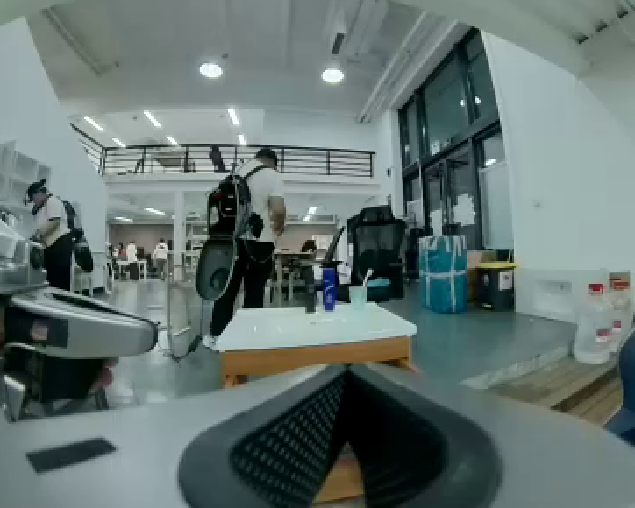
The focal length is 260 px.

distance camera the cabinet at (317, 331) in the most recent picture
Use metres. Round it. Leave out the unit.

0.8

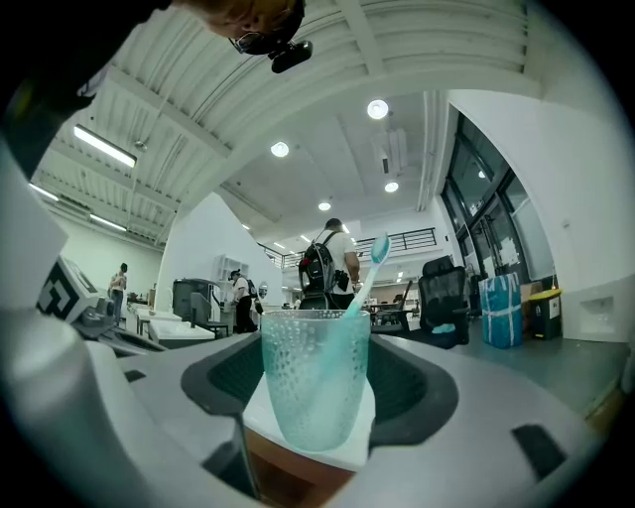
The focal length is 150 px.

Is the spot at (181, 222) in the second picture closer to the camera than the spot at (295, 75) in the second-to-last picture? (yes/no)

Yes

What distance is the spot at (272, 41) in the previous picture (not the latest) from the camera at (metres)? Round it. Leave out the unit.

4.9

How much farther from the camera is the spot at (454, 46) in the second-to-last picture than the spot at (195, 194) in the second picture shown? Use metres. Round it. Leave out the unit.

1.7

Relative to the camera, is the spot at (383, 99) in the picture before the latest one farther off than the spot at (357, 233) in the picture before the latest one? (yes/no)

Yes

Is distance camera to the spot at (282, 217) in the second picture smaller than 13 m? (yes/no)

Yes

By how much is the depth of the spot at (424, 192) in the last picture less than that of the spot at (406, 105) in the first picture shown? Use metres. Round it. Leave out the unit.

1.1

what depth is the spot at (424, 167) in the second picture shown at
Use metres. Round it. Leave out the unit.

3.7

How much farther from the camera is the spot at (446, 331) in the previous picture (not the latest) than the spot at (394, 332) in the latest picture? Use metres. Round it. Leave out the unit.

0.7

